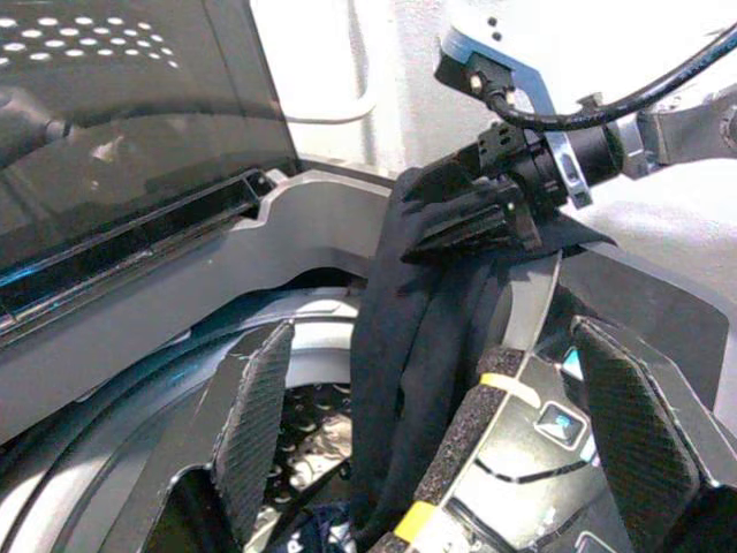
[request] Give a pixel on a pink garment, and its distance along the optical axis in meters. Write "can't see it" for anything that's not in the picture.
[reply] can't see it
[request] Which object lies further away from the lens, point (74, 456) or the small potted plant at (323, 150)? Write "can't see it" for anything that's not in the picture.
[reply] can't see it
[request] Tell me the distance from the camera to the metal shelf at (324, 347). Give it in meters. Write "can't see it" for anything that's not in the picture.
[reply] can't see it
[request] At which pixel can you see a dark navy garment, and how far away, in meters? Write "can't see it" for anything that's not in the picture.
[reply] (419, 379), 0.311 metres
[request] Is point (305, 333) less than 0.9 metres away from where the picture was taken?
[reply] Yes
